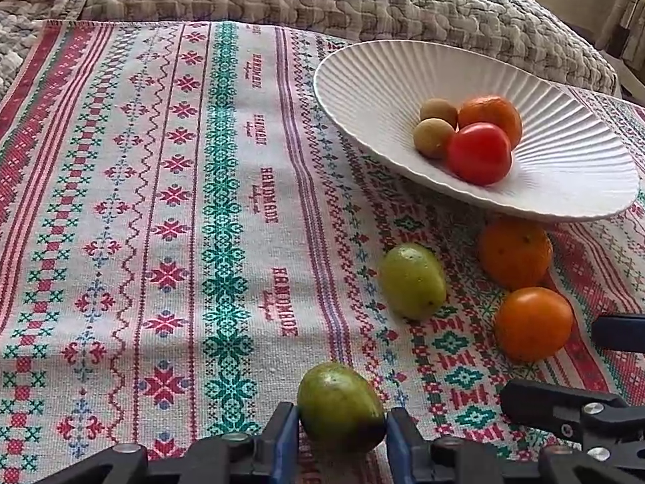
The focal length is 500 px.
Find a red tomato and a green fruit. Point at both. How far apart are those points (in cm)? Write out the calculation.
Red tomato: at (480, 151), depth ≈ 26.5 cm
Green fruit: at (410, 271), depth ≈ 20.2 cm
Difference in the image plane ≈ 8.9 cm
Depth difference = 26.5 - 20.2 = 6.3 cm
Total distance = √(difference in the image plane² + depth difference²) = √(8.9² + 6.3²) = 10.9 cm
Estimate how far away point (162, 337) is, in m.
0.180
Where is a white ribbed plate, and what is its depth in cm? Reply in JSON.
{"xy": [573, 169], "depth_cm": 29.0}
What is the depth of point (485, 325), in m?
0.217
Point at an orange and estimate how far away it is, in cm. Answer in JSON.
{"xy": [536, 319], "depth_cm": 19.7}
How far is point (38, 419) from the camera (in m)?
0.152
